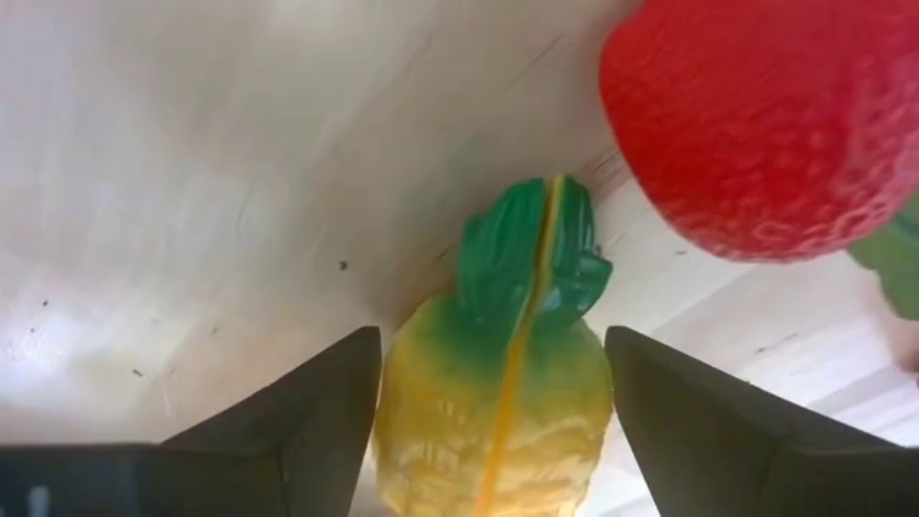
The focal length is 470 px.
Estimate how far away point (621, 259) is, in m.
0.107
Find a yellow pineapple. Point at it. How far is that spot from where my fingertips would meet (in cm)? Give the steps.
Where the fingertips would meet: pixel (501, 341), depth ~ 10.9 cm
Yellow pineapple: pixel (493, 376), depth ~ 8.8 cm
Forward = object depth - fingertip depth = 8.8 - 10.9 = -2.1 cm
Right of the fingertips ~ -0.3 cm
Down from the fingertips ~ 0.3 cm
Straight-line distance = sqrt(forward**2 + right**2 + down**2) = sqrt((-2.1)**2 + (-0.3)**2 + 0.3**2) = 2.1 cm
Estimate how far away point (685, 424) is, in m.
0.076
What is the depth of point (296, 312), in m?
0.113
